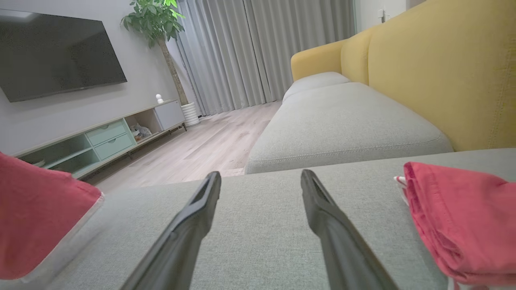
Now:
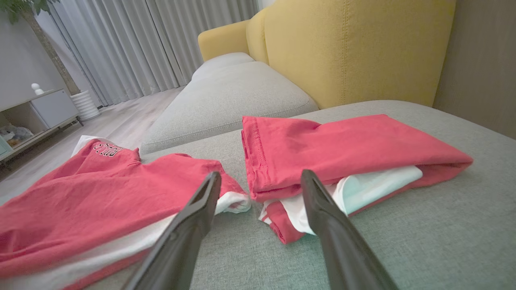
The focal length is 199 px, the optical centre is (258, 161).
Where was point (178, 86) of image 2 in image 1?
[265, 102]
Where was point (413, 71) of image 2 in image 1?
out of view
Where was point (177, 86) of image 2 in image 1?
[264, 103]
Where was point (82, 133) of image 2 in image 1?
[185, 137]
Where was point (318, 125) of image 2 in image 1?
[504, 183]
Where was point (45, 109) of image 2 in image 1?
[163, 115]
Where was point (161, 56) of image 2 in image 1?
[254, 76]
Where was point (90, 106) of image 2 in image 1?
[193, 115]
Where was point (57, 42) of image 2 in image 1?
[177, 62]
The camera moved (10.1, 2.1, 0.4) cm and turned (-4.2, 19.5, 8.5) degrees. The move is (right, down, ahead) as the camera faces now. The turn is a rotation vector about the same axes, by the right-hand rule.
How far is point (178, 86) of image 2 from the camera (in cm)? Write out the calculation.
Match in image 1: (265, 102)
Lens distortion: small
Corrected for the turn = (265, 102) rotated by (4.2, -19.5, -8.5) degrees = (184, 87)
Shift in x = 184 - 178 = 6 px, too small to triangulate
Estimated depth ≈ 331.7 cm
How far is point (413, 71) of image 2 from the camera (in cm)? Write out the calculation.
Match in image 1: out of view, so can't triangulate
Estimated depth ≈ 48.4 cm
